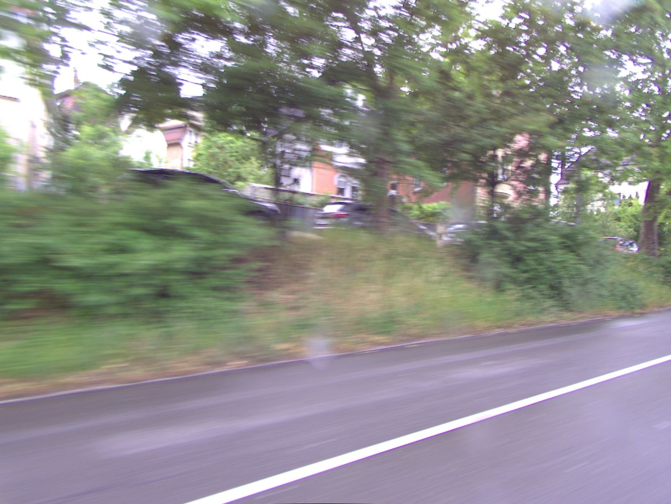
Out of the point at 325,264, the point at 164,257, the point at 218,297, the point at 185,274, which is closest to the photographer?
the point at 164,257

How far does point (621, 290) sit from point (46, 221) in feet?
51.7

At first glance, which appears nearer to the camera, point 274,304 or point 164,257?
point 164,257

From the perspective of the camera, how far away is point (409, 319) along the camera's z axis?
27.4 ft

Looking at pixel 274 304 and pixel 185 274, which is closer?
pixel 185 274

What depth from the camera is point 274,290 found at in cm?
821

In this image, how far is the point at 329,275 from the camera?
9.29m

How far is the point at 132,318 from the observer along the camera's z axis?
6.03 meters

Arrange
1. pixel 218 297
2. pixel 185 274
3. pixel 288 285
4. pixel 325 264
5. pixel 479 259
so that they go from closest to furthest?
pixel 185 274, pixel 218 297, pixel 288 285, pixel 325 264, pixel 479 259

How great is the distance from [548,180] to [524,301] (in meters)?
5.29

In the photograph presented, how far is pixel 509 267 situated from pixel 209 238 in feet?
26.4

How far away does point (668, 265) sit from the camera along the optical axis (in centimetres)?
1701

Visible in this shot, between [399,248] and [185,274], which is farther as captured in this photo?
[399,248]

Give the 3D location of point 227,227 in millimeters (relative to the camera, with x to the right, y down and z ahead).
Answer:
(-1803, -399, 6855)

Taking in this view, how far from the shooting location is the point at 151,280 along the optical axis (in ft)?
19.6

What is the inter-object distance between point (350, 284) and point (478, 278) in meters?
4.22

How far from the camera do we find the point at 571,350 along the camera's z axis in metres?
6.98

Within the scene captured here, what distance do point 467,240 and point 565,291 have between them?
3.03 m

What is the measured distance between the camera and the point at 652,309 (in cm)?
1355

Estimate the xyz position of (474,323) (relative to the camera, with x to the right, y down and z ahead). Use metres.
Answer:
(3.04, 1.51, 9.13)

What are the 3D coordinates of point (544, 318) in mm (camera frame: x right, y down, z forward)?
(5335, 1624, 10671)

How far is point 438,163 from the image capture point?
13.7 m

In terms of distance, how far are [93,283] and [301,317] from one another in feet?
10.9
